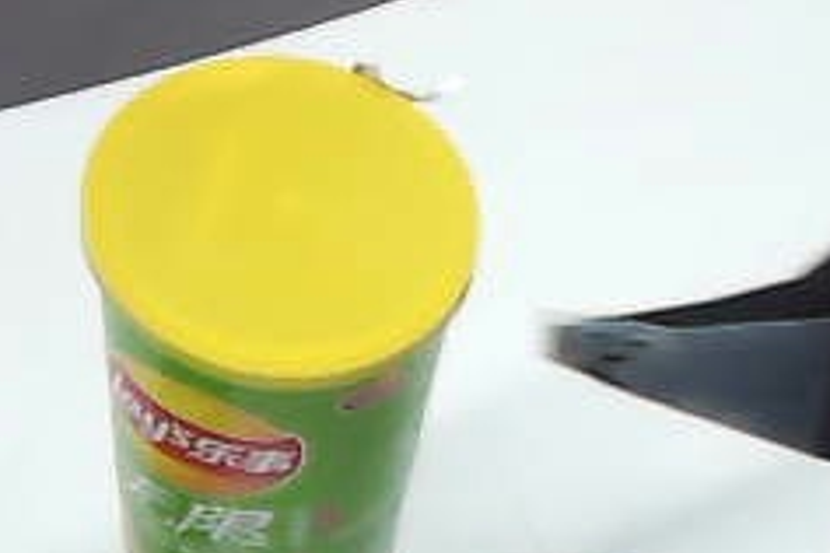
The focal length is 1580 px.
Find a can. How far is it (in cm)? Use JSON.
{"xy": [274, 414], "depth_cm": 29.3}
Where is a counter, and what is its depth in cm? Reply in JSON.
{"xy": [793, 29], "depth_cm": 63.7}
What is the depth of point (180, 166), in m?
0.29
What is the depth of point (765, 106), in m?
0.61
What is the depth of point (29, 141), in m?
0.53
